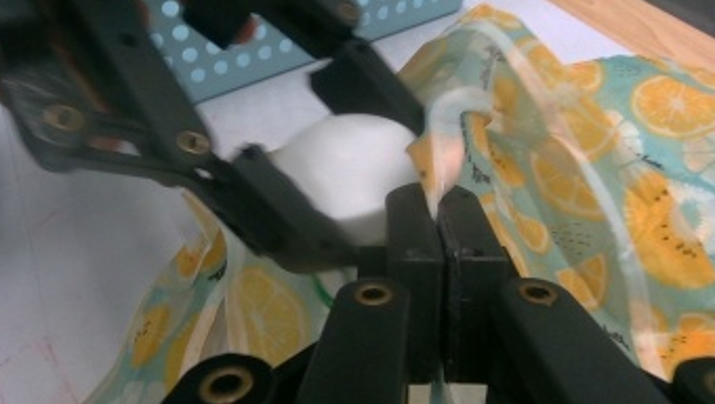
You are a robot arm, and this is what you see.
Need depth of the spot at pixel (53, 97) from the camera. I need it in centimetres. 8 centimetres
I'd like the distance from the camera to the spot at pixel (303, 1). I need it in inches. 5 inches
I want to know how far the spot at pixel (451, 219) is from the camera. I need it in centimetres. 9 centimetres
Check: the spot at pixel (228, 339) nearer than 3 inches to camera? No
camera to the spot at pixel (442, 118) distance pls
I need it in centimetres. 12 centimetres
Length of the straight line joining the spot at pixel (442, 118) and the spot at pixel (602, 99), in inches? 8 inches
